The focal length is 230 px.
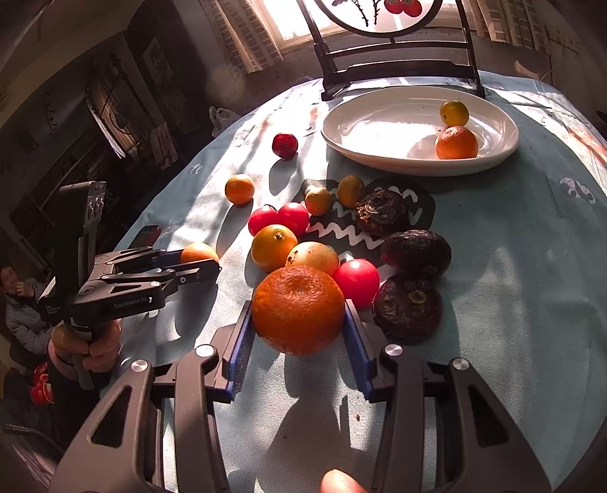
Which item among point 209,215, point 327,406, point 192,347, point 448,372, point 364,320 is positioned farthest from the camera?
point 209,215

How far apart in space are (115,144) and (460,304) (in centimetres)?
436.9

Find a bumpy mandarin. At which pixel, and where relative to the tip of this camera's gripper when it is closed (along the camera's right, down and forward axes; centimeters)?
(300, 315), offset (-0.1, -0.7, -3.2)

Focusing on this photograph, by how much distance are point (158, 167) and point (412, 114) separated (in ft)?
7.470

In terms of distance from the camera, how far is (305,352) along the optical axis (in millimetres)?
102

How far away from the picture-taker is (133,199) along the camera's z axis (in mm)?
2489

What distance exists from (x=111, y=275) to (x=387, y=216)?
230 mm

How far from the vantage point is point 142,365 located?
6.0 centimetres

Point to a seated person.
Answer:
(19,303)

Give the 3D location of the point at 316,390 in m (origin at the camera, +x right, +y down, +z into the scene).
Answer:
(0.010, 0.086, 0.121)

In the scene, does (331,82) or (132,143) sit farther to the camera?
(132,143)

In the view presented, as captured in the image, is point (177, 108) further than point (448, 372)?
Yes

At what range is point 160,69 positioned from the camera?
1.107m

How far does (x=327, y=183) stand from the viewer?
0.246m

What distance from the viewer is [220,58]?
1.111 meters

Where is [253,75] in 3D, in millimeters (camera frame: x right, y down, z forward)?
(-289, -1076, 1150)

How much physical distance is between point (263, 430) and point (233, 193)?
0.245m

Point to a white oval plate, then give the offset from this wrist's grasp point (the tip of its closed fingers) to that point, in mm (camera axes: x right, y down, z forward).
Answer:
(379,125), offset (109, -205, 150)

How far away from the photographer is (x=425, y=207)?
17.4 centimetres

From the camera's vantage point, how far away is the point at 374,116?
0.989 ft

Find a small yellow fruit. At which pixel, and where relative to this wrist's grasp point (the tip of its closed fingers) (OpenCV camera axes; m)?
[454, 112], offset (0.188, -0.202, 0.075)
